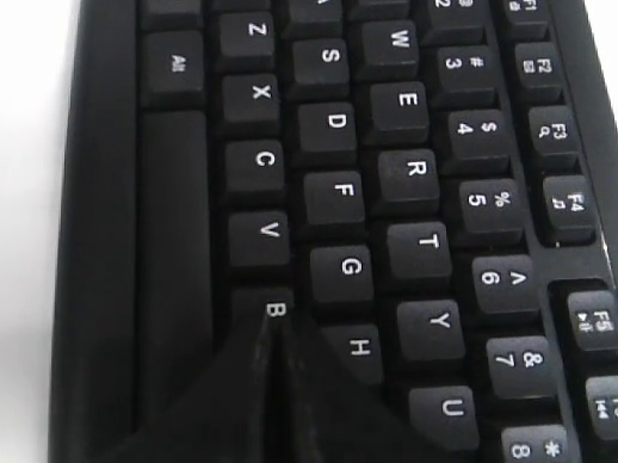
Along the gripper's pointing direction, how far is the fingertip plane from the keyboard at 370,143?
4.7 cm
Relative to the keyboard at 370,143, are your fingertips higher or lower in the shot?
Lower
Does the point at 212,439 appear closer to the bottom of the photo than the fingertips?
Yes
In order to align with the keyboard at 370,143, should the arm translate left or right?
Right
